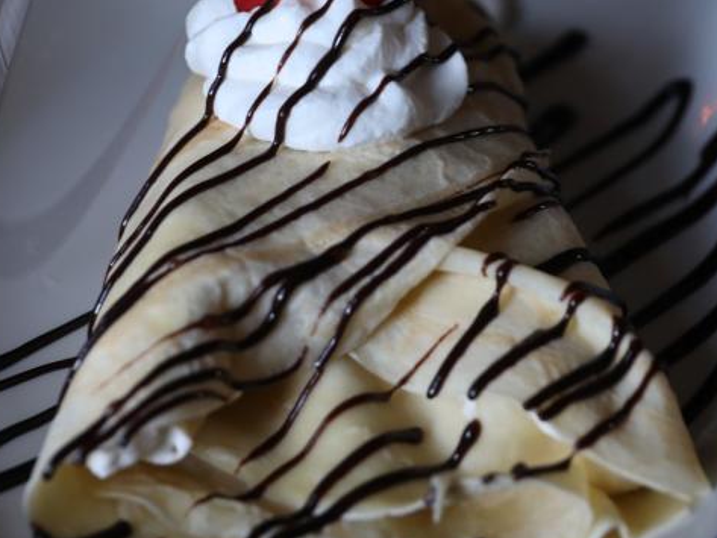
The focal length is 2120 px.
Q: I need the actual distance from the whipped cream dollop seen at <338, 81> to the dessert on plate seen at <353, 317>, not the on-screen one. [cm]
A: approx. 5.4 cm
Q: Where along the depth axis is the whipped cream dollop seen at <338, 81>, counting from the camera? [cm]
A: approx. 46.4 cm
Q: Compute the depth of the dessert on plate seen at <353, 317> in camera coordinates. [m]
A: approx. 0.441 m
